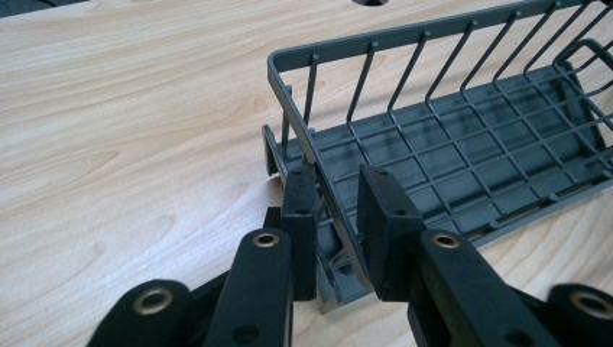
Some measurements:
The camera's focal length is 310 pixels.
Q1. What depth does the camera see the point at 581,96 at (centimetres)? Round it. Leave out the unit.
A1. 22

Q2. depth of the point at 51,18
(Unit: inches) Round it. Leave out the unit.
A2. 11

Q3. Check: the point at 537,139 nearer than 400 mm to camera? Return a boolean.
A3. True

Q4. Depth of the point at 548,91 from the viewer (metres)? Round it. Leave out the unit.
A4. 0.23

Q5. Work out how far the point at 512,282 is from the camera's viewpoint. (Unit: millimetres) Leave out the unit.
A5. 193

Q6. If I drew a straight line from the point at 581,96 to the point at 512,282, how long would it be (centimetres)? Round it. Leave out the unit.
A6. 14

